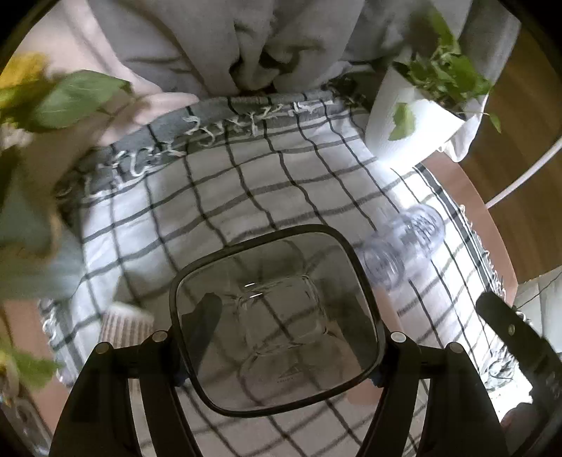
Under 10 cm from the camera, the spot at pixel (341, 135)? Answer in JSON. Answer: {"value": false}
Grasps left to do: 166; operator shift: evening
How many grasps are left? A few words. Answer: 166 grasps
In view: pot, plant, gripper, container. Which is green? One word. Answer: Plant
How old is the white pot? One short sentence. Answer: I can't tell its age from the photo.
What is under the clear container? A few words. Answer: A checked cloth
